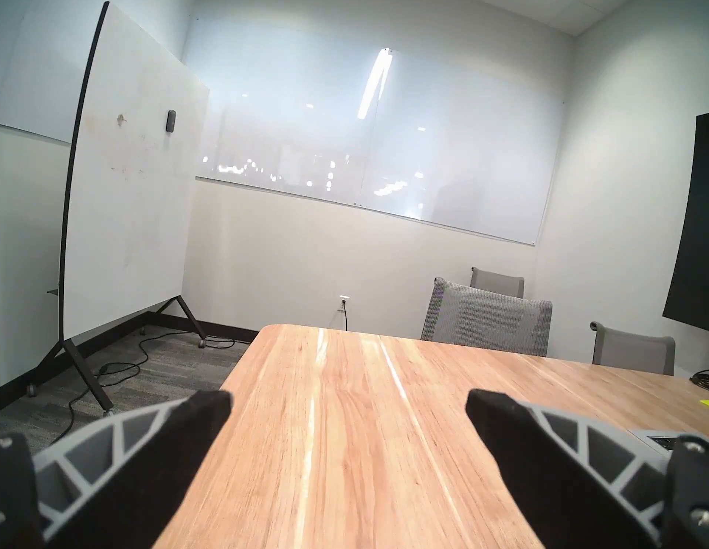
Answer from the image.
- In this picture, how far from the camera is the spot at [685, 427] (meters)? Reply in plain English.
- It's about 0.68 meters away.
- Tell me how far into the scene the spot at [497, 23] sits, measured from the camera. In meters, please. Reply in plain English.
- Approximately 2.73 meters.
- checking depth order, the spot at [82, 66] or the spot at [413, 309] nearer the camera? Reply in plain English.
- Should be the spot at [82, 66].
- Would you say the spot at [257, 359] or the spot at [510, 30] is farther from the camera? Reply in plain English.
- The spot at [510, 30] is further.
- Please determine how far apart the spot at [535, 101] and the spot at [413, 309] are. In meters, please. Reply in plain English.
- Best guess: 1.98 meters.
